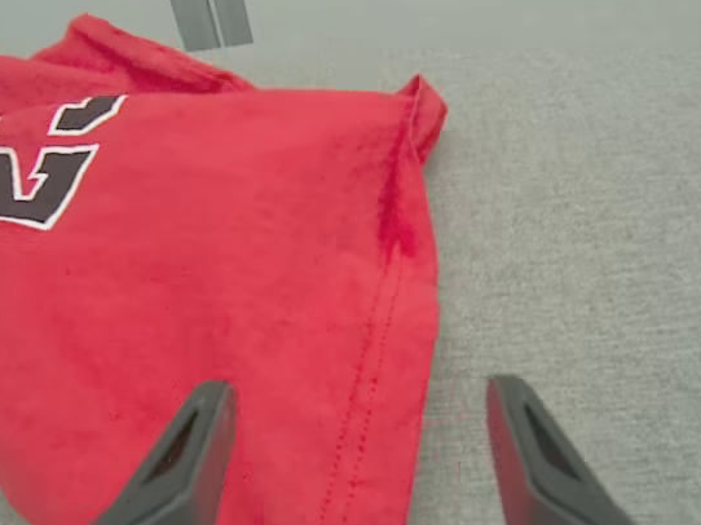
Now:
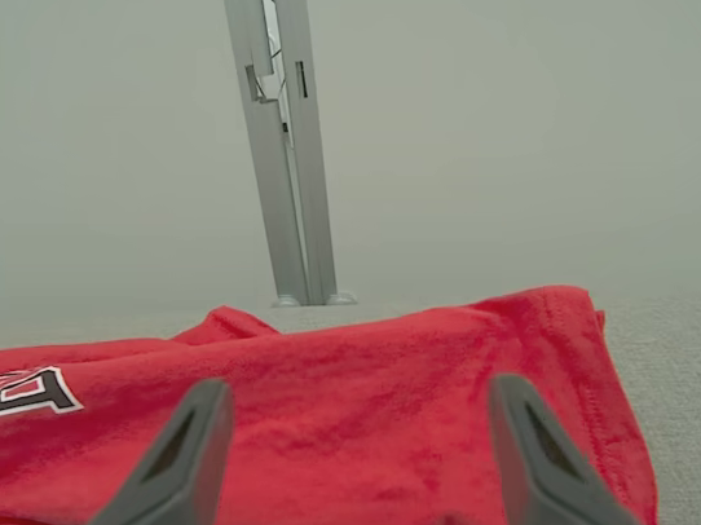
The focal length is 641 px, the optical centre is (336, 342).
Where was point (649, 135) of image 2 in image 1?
out of view
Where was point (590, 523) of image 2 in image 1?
on the gripper
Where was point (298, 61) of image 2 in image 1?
out of view
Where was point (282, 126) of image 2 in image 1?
out of view
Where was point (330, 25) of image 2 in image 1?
out of view
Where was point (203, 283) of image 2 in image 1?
hidden
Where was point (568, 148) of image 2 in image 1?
out of view
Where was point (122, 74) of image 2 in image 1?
out of view
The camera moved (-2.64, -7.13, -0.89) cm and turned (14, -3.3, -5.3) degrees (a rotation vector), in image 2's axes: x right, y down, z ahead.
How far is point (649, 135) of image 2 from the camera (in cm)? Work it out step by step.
Match in image 1: out of view, so can't triangulate
Depth ≈ 63.8 cm
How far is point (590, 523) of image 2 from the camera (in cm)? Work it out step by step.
Match in image 1: it moves with the camera, so can't triangulate
Depth ≈ 7.7 cm
